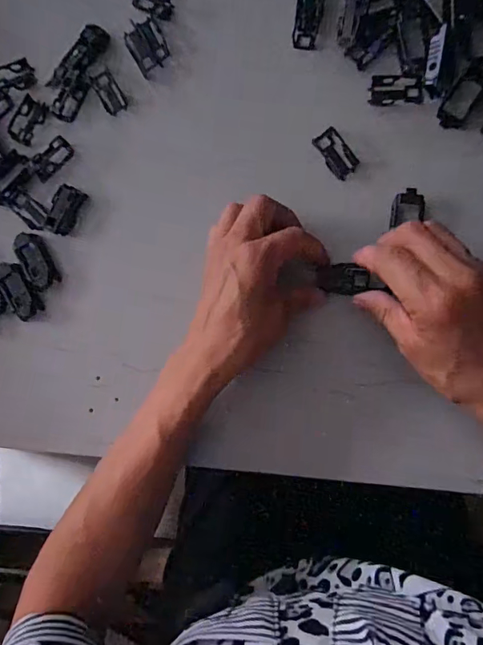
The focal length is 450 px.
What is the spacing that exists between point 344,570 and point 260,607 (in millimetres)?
116

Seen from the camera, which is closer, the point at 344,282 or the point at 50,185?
the point at 344,282

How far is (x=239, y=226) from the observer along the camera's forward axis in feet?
1.030

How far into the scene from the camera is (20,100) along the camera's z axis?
0.393 meters

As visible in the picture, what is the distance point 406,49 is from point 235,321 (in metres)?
0.259

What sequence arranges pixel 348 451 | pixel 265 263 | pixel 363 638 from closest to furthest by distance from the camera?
pixel 363 638 → pixel 265 263 → pixel 348 451

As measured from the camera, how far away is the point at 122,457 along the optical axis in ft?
1.015

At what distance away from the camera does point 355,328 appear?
13.84 inches

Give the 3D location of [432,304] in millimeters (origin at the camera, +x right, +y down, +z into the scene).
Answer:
(110, -10, 262)

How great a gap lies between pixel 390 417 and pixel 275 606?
16.9 cm

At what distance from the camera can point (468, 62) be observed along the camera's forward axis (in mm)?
349

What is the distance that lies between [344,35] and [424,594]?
395mm

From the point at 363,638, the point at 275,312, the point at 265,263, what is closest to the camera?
the point at 363,638

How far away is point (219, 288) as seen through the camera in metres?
0.303

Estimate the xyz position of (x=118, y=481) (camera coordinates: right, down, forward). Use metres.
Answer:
(-0.082, 0.107, 0.303)

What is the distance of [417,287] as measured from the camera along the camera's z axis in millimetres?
267

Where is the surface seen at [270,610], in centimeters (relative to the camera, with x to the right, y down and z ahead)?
(1.5, 15.1, 23.8)

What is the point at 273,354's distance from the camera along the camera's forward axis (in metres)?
0.342

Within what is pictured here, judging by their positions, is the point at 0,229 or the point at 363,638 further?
the point at 0,229

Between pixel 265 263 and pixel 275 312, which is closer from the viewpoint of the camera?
pixel 265 263

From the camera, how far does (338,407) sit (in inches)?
14.28

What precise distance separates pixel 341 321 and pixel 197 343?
0.392 ft

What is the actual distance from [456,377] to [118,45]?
37.4 centimetres
